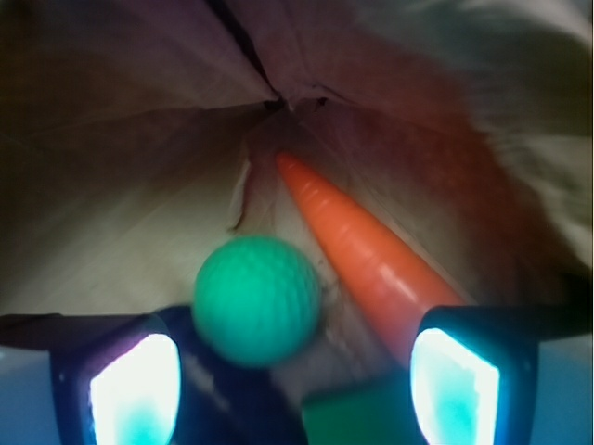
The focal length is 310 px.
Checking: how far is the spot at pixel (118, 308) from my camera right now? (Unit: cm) 13.0
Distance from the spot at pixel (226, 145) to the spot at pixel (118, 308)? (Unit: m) 0.086
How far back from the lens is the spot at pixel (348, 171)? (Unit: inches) 5.2
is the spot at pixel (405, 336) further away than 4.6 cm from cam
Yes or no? yes
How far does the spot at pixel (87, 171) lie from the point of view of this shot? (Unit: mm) 124
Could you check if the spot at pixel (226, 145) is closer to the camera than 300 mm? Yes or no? yes
